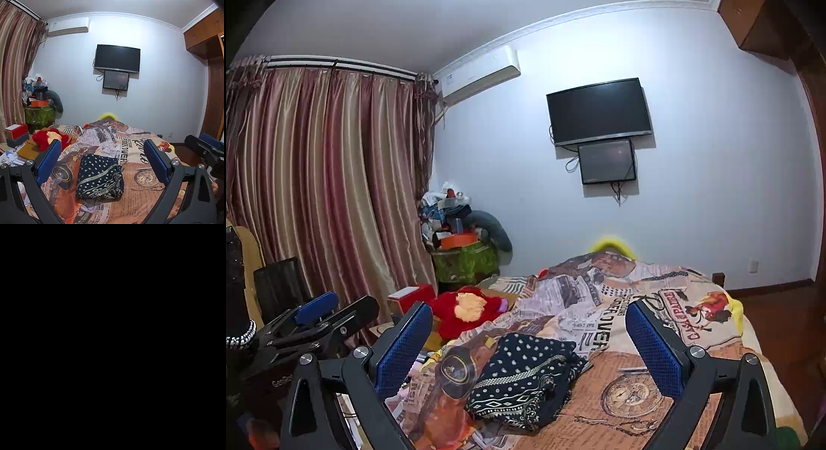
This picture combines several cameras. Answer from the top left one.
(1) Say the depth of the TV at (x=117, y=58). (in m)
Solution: 1.538 metres.
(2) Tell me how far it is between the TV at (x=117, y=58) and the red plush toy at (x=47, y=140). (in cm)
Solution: 150.9 centimetres.
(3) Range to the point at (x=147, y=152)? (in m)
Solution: 0.133 metres.
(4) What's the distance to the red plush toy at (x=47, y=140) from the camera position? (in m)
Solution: 0.608 metres.
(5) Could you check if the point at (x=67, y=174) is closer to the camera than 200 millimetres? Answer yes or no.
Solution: No.
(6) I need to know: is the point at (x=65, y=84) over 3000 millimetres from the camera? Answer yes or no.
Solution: No.
